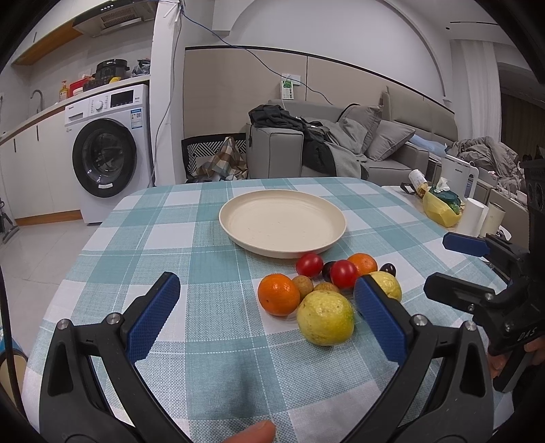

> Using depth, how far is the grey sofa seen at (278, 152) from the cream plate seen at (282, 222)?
73.9 cm
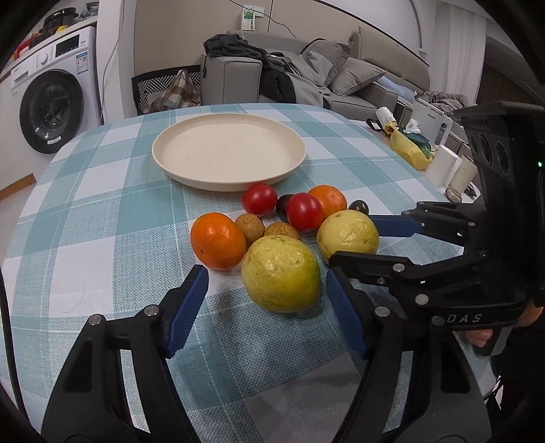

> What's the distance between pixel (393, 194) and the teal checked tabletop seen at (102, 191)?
38.9 cm
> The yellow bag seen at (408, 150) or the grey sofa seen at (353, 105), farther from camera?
The grey sofa
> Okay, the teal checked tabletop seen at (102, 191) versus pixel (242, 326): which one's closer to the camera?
Pixel (242, 326)
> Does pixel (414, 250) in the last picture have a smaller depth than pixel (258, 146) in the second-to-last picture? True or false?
True
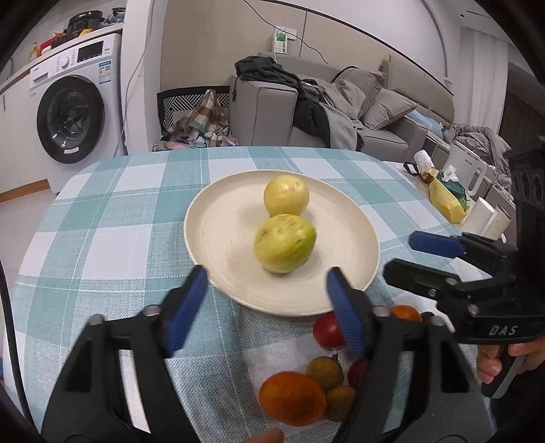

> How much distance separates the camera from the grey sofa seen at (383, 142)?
110.8 cm
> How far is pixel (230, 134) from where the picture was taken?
133.0 cm
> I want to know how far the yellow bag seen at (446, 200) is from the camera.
45.4 cm
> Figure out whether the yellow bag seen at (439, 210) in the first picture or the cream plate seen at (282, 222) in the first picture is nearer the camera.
The cream plate
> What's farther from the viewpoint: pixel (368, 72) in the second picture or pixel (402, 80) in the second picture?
Pixel (402, 80) in the second picture
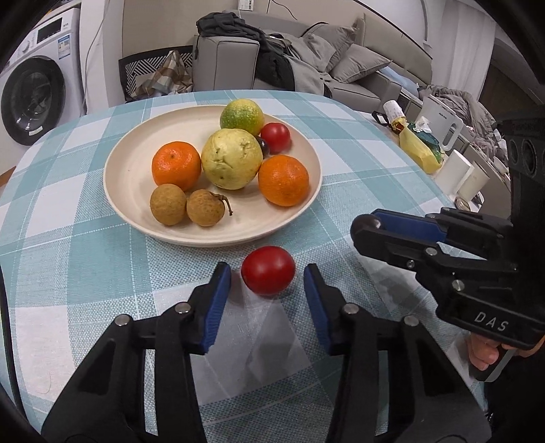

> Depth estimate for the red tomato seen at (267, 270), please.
11.0 cm
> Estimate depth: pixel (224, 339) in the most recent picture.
10.3 cm
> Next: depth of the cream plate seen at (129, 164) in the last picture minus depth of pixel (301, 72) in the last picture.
-66.2 cm
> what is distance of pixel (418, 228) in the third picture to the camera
27.0 cm
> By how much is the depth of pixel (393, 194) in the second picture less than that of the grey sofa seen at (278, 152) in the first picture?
75.3 cm
